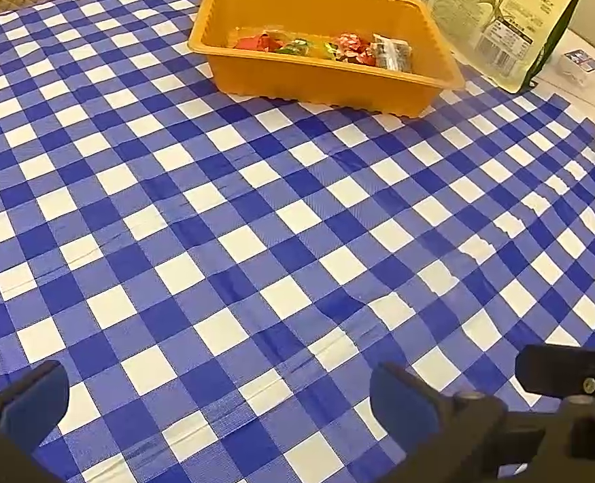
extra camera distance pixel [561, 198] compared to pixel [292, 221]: 72 millimeters.
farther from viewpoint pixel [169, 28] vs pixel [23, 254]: Pixel [169, 28].
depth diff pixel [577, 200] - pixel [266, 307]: 133 millimeters.
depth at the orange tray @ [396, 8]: 597 millimeters.
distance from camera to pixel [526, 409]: 328 millimeters.
